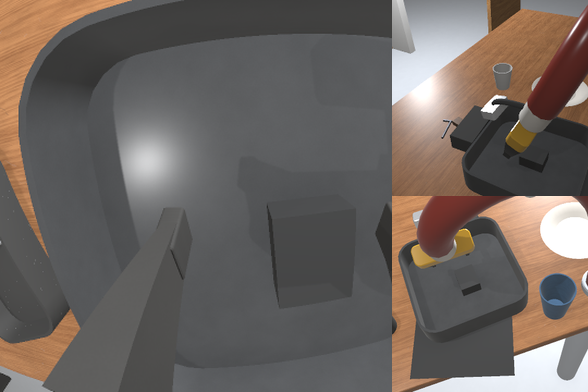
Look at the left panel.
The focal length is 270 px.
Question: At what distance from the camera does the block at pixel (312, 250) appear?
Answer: roughly 6.0 inches

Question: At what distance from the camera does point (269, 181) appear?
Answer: roughly 7.0 inches

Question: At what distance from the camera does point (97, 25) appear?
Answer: roughly 4.3 inches

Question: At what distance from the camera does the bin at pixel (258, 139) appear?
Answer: roughly 6.8 inches

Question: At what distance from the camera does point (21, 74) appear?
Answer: roughly 7.5 inches

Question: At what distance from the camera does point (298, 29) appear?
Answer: roughly 5.6 inches

